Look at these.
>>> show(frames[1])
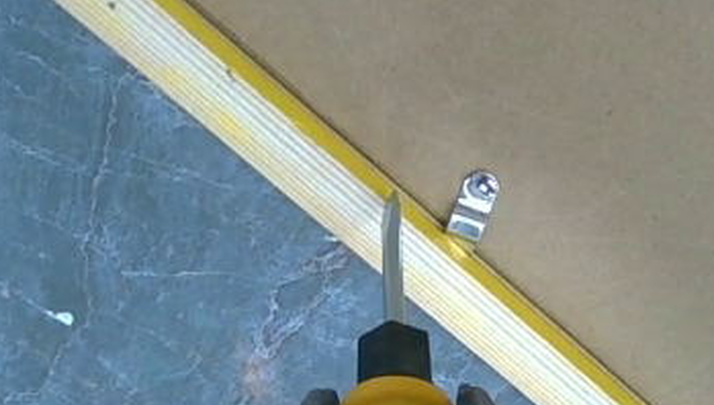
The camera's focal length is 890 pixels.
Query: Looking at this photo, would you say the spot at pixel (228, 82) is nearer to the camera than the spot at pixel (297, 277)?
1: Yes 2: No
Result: 1
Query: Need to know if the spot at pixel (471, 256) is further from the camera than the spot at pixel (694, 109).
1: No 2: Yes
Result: 2
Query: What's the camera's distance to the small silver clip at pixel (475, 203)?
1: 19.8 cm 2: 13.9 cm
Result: 1
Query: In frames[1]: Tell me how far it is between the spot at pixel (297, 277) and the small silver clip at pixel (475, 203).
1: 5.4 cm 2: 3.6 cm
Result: 1
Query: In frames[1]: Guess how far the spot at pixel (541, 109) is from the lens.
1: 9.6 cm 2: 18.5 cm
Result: 2
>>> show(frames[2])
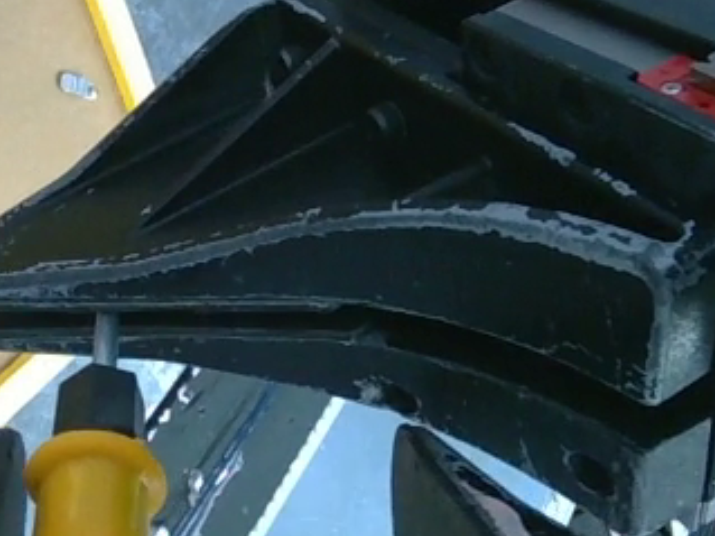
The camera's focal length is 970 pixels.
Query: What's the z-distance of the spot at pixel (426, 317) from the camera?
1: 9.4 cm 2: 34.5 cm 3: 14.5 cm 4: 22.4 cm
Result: 3
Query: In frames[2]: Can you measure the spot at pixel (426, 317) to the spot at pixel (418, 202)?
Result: 2.1 cm
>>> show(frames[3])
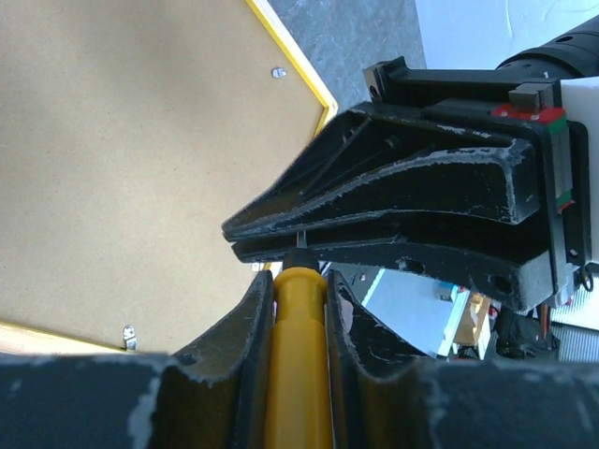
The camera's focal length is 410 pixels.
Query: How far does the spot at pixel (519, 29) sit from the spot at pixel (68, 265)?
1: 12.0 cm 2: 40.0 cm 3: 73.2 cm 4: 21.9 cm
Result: 3
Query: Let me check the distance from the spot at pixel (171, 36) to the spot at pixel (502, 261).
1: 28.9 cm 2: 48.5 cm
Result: 1
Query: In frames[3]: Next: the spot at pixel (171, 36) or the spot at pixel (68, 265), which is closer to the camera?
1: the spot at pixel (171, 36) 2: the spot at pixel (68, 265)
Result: 2
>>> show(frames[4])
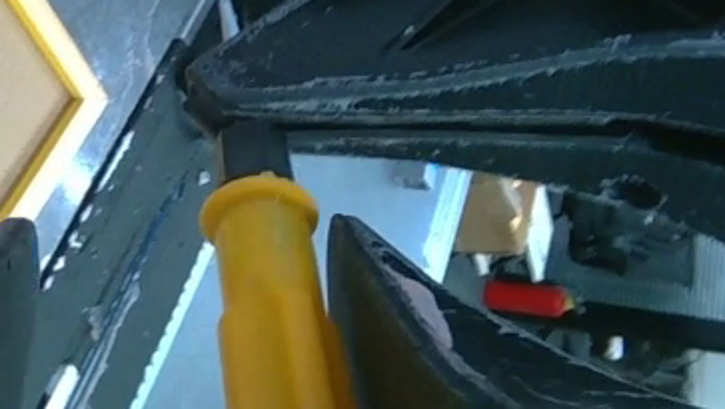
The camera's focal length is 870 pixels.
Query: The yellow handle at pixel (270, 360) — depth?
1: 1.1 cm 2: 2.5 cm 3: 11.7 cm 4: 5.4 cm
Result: 3
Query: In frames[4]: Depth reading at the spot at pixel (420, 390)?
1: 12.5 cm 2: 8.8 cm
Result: 2
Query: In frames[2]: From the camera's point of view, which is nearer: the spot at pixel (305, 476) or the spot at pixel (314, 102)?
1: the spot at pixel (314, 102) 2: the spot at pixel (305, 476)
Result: 1
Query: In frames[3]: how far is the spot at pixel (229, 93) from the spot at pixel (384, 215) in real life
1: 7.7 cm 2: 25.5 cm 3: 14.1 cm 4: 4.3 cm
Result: 2
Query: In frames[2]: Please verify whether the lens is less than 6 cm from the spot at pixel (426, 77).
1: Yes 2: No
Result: 2
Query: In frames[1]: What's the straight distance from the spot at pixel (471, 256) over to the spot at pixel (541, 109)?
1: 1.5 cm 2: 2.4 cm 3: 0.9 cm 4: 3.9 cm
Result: 4
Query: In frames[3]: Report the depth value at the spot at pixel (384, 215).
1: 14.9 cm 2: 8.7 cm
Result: 1
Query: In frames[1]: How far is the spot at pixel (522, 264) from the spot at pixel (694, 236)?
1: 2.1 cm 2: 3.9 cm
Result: 2
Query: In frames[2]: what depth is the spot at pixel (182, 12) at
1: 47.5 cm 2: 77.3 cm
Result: 1
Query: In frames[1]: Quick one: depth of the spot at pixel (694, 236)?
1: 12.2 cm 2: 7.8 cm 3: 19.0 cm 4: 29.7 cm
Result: 3
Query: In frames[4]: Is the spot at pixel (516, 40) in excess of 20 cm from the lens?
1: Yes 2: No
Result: 2
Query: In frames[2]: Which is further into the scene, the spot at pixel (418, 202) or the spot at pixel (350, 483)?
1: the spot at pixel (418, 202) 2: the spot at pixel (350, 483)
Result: 2
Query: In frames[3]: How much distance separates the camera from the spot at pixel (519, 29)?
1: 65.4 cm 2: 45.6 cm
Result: 1
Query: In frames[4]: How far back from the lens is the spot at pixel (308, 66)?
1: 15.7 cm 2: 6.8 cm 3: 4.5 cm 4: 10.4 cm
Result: 1
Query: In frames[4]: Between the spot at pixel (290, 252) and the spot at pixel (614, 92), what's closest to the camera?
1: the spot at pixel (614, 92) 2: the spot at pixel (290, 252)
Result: 2
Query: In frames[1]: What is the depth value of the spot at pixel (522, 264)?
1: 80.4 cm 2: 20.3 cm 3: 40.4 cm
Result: 2
